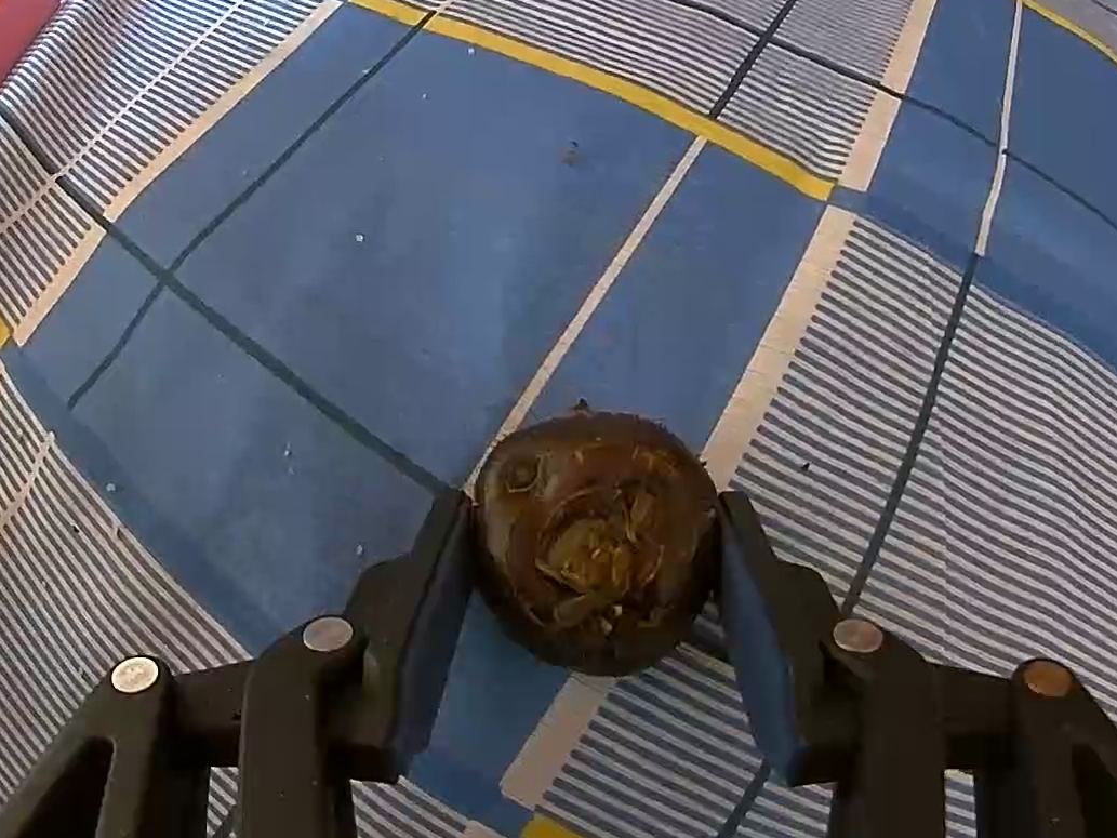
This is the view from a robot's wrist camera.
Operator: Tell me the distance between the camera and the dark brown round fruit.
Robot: Around 10.1 cm
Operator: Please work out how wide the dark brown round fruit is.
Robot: Around 3.9 cm
